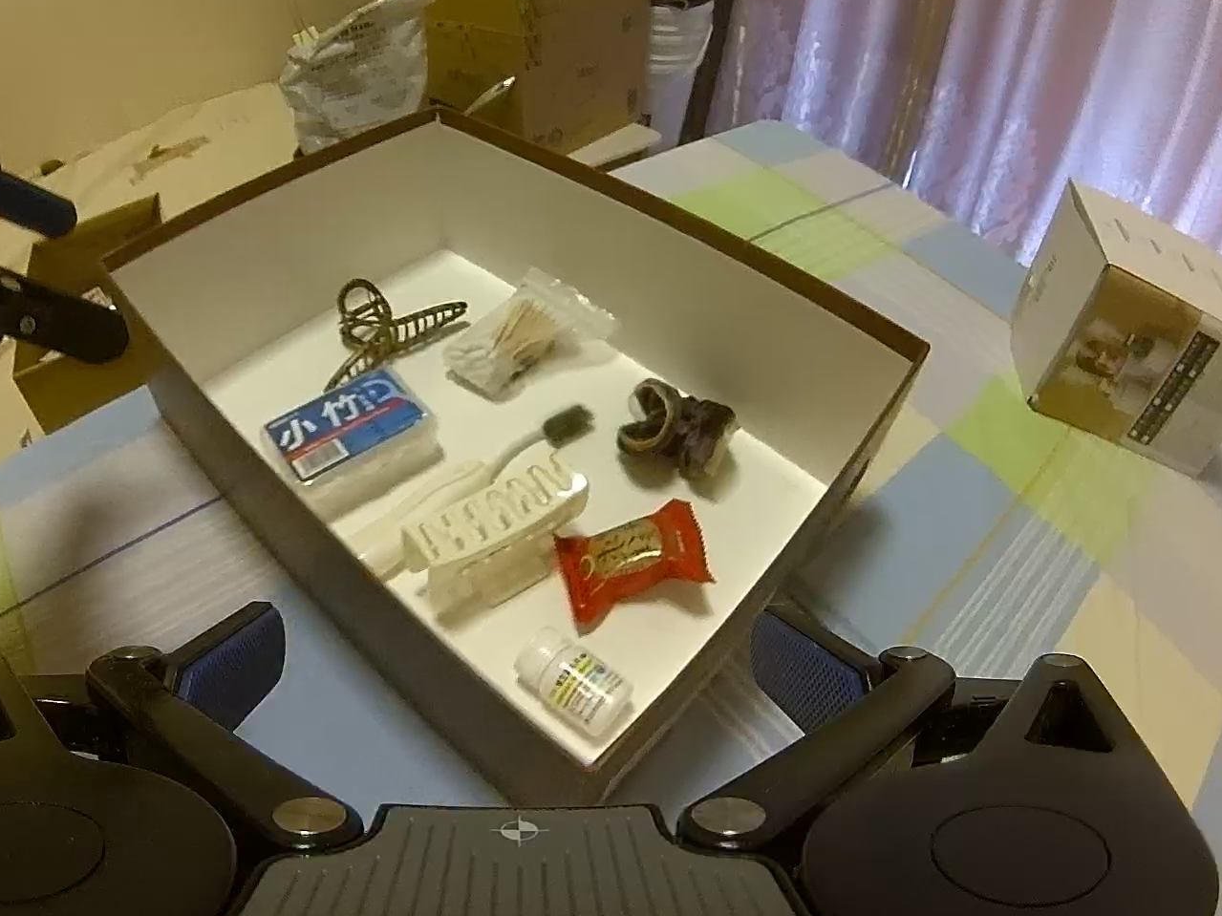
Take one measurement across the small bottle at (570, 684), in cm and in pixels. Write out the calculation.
True size ≈ 2.9 cm
Edge pixels: (552, 710), (593, 654)
Size in pixels = sqrt((593 - 552)^2 + (710 - 654)^2) = 69 px
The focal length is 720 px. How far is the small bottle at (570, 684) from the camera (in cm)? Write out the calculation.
Depth = focal length * true size / size in pixels = 720 * 2.9 / 69 = 30.3 cm
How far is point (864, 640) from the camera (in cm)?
32.0
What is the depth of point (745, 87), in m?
1.560
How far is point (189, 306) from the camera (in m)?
0.388
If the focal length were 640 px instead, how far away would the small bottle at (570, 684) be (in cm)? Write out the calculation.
Depth = focal length * true size / size in pixels = 640 * 2.9 / 69 = 26.9 cm
